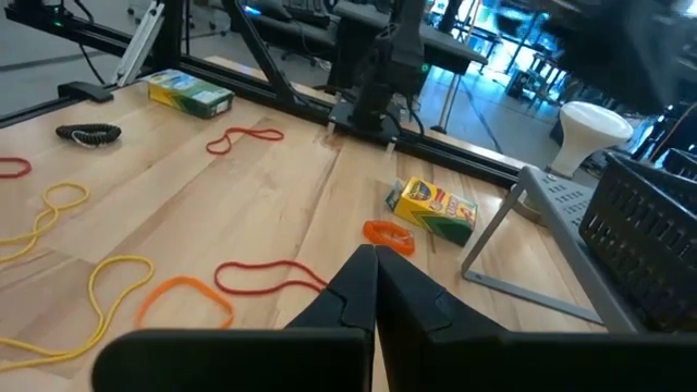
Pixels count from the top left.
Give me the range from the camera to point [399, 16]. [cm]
The depth is 53.3 cm.
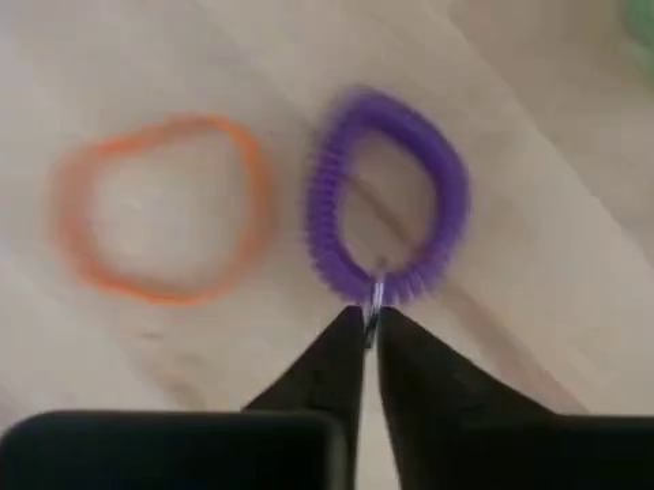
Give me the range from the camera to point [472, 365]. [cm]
The depth is 7.4 cm.
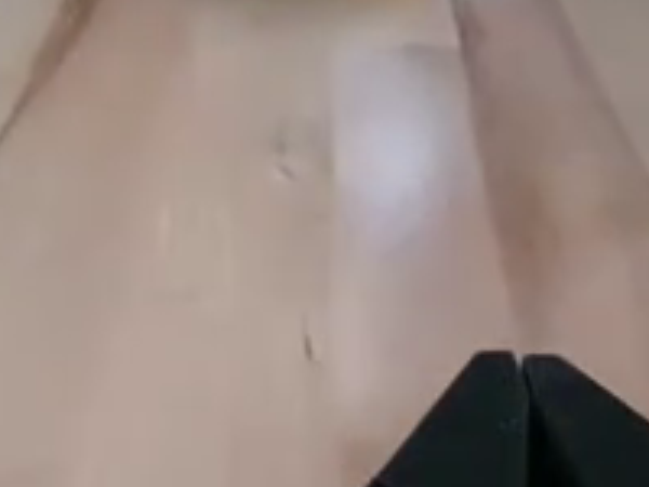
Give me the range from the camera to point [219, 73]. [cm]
The depth is 34.1 cm.
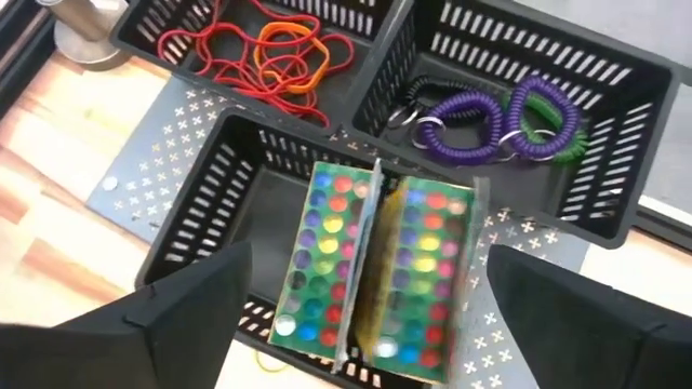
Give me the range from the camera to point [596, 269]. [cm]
The depth is 34.6 cm.
